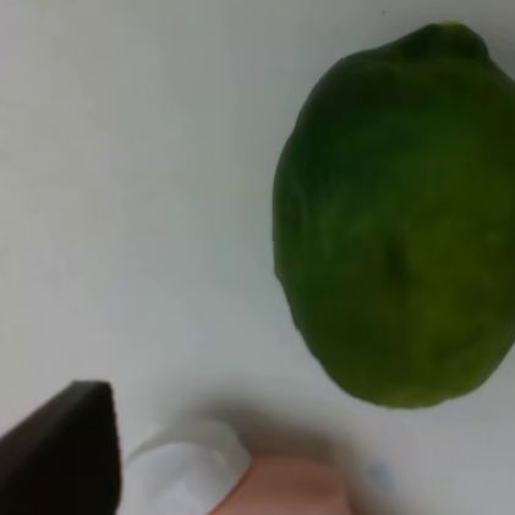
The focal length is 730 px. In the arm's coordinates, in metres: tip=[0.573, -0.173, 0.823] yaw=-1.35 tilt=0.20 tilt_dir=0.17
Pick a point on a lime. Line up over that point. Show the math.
Lime: pixel (416, 214)
Where the gripper would land: (360, 325)
Offset right in the picture ≈ 0.012 m
Offset up in the picture ≈ 0.026 m
Picture right, in the arm's axes = (cos(yaw), sin(yaw)) = (cos(-1.35), sin(-1.35)) = (0.219, -0.976)
Picture up, in the arm's axes = (-sin(yaw), cos(yaw)) = (0.976, 0.219)
Move = offset right × picture right + offset up × picture up = 0.012 × (0.219, -0.976) + 0.026 × (0.976, 0.219) = (0.028, -0.006) m
New position = tip + move = (0.573, -0.173) + (0.028, -0.006) = (0.601, -0.179) m
Length of the move = √(0.028² + (-0.006)²) = 0.029 m
Lined up to begin with (within 0.02 m)? 0.029 ≥ 0.02, so no
